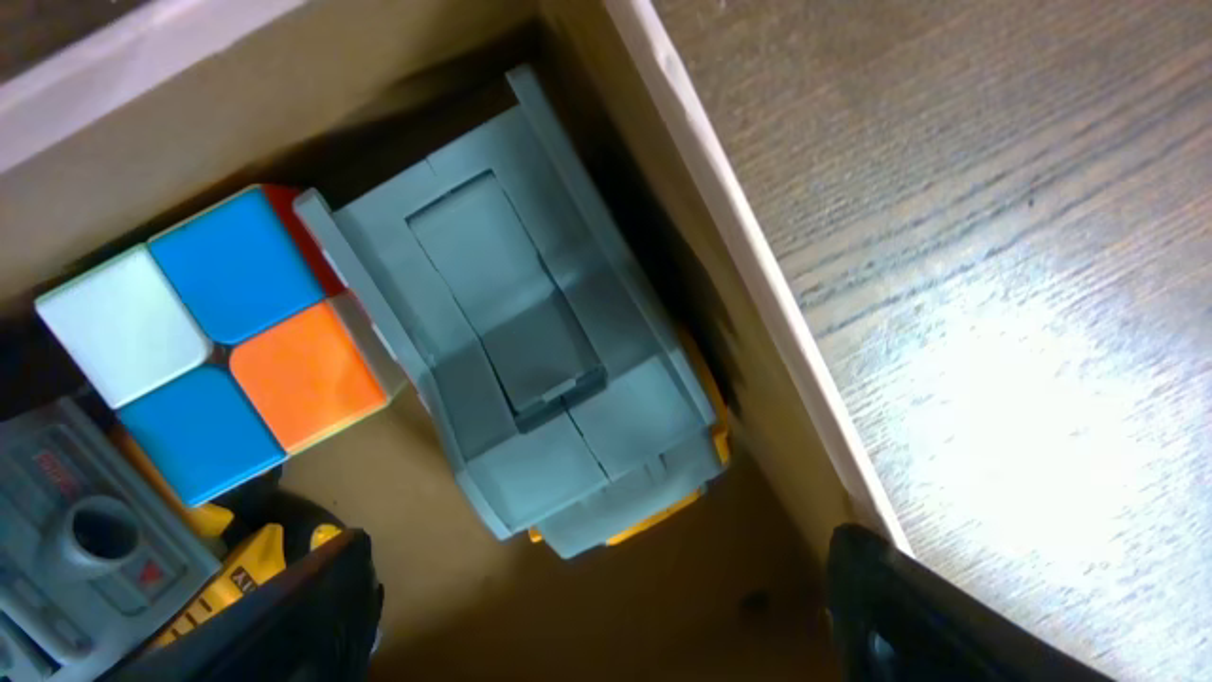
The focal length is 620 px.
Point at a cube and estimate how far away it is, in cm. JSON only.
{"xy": [116, 315], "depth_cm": 11.1}
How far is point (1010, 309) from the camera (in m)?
0.192
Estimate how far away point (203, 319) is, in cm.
11.1
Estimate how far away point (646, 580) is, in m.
0.195
